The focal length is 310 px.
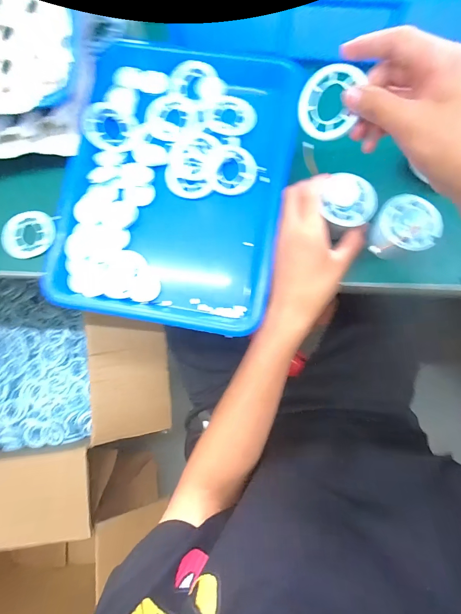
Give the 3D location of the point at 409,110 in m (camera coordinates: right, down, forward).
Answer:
(0.133, -0.146, 0.229)

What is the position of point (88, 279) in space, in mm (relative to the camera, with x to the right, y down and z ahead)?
(-166, -32, 361)

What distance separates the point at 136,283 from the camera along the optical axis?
1.187 ft

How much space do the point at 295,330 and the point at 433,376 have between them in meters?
1.019

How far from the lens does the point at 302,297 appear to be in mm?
313

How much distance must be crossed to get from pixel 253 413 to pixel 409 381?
1.183 feet

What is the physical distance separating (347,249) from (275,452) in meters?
0.248

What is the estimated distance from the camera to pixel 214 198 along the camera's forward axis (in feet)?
1.225

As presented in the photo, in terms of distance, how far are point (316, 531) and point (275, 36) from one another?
518 millimetres

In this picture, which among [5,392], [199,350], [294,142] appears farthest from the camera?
[5,392]

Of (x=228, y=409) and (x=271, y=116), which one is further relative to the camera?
(x=271, y=116)

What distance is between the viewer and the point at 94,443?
26.51 inches

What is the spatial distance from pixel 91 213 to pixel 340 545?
0.415 meters

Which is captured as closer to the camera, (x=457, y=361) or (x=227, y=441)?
(x=227, y=441)

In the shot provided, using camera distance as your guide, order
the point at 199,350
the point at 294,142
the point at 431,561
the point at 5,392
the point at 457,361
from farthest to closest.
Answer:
the point at 457,361, the point at 5,392, the point at 199,350, the point at 294,142, the point at 431,561

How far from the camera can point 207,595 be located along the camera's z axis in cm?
20.9

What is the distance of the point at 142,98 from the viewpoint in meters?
0.387

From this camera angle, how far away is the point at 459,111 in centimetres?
21.3

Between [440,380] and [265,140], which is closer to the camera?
[265,140]

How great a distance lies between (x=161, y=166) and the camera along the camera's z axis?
14.77 inches

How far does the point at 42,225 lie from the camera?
0.387 metres

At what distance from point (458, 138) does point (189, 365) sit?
18.25 inches

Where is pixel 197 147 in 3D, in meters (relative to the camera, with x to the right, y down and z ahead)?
(-0.040, -0.192, 0.371)
